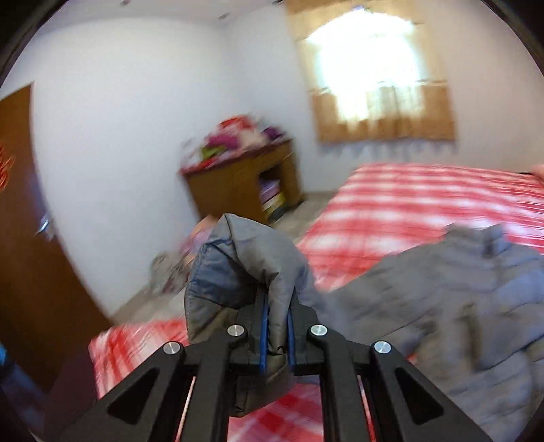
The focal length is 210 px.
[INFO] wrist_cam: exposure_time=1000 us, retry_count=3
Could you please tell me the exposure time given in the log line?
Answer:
1000 us
How far are point [361, 96] and the point at [238, 184] from each other in centimetres?
Answer:
A string stretched from point [361, 96] to the point at [238, 184] would measure 145 centimeters.
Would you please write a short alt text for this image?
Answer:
A gripper holds up a bunched dark grey cloth in a room, with more grey fabric lying nearby.
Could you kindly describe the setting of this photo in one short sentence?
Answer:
It is an indoor room with pale walls, a curtained window and a red-and-white patterned covering on a broad surface.
Not the pixel distance, the real one: how far is point [376, 127] from point [108, 259] in centimetres?
Answer:
The distance from point [376, 127] to point [108, 259] is 258 centimeters.
Which of point [265, 185] or point [200, 167] is the shorter distance from the camera?
Answer:
Depth-wise, of point [265, 185] and point [200, 167], the nearer is point [200, 167].
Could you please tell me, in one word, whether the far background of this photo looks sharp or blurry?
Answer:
Blurry
